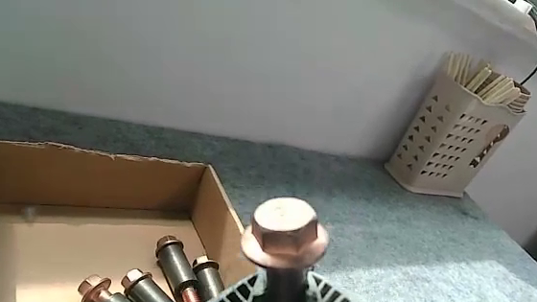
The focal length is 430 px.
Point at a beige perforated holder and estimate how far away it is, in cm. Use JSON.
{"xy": [457, 128], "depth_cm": 53.8}
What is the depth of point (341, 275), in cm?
40.8
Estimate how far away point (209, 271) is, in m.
0.313
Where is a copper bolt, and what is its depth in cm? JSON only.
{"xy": [285, 237], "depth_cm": 10.5}
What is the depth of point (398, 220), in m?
0.546
